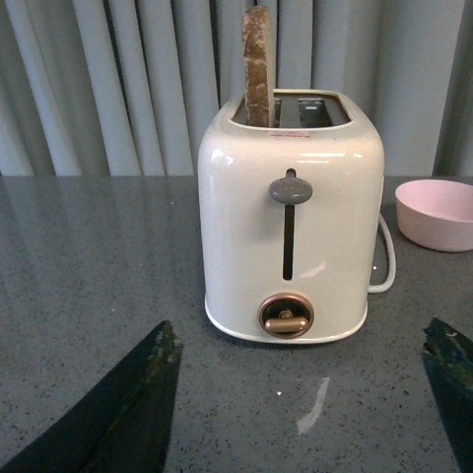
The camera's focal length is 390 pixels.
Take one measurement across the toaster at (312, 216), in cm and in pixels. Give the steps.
Real span ≈ 11.4 cm
Edge pixels: (201, 216), (377, 216)
Apparent span = 377 − 201 = 176 px
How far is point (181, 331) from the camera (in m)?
0.319
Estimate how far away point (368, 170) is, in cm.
23.2
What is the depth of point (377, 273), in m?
0.389
